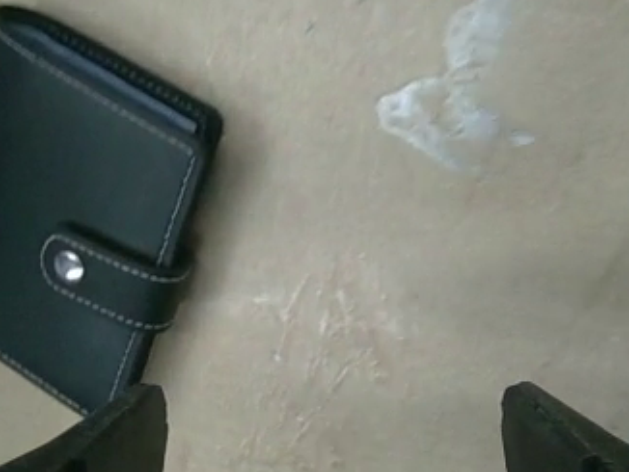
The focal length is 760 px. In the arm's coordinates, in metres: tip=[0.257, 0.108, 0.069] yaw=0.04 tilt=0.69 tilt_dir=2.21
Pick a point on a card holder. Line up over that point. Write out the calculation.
Card holder: pixel (91, 153)
Where the gripper would land: (429, 309)
Gap right in the picture ≈ -0.088 m
Gap up in the picture ≈ 0.040 m
Picture right, in the arm's axes = (cos(yaw), sin(yaw)) = (cos(0.04), sin(0.04)) = (0.999, 0.040)
Picture up, in the arm's axes = (-sin(yaw), cos(yaw)) = (-0.040, 0.999)
Move = gap right * picture right + gap up * picture up = -0.088 * (0.999, 0.040) + 0.040 * (-0.040, 0.999) = (-0.090, 0.036) m
New position = tip + move = (0.257, 0.108) + (-0.090, 0.036) = (0.167, 0.144) m
Length of the move = sqrt((-0.090)^2 + 0.036^2) = 0.097 m
Already lined up (within 0.02 m)? 0.097 >= 0.02, so no
